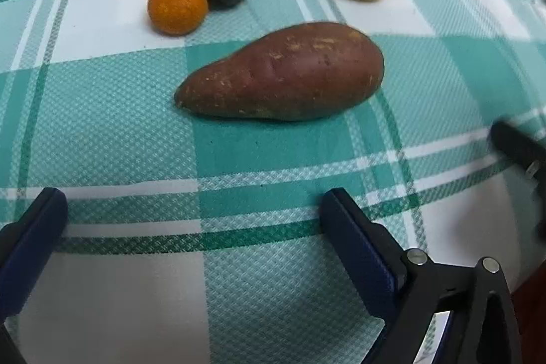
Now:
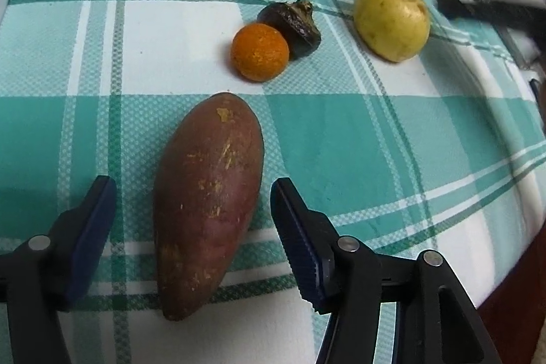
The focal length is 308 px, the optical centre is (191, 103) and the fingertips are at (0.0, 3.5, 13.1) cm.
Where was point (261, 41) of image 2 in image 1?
out of view
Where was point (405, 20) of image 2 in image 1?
out of view
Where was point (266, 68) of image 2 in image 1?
[174, 18]
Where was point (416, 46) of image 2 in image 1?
out of view
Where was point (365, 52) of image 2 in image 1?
out of view
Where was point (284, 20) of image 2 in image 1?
out of view
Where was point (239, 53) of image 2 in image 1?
[149, 7]
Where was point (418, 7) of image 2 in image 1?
out of view
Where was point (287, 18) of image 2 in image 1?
out of view
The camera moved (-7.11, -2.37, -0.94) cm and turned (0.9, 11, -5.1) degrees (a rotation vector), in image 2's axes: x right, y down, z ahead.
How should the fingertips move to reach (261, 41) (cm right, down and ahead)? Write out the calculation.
Match in image 1: out of view, so can't triangulate
Depth: about 15.5 cm
Right of the camera = (x - centre x) * depth / focal length = (261 - 191) * 15.5 / 308 = 3.5 cm
Down from the camera = (y - centre y) * depth / focal length = (41 - 103) * 15.5 / 308 = -3.1 cm
Offset = (right, down, depth) - fingertips = (3.5, -3.1, 15.5) - (0.0, 3.5, 13.1) = (3.5, -6.6, 2.4) cm
Would closing now pinch that exact spot? no
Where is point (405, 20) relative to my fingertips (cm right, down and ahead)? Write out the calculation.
Match in image 1: out of view, so can't triangulate
Depth: about 17.0 cm
Right of the camera: about 14.9 cm
Down from the camera: about -5.7 cm
Offset = (right, down, depth) - fingertips = (14.9, -5.7, 17.0) - (0.0, 3.5, 13.1) = (14.9, -9.2, 3.9) cm
Would closing now pinch that exact spot? no
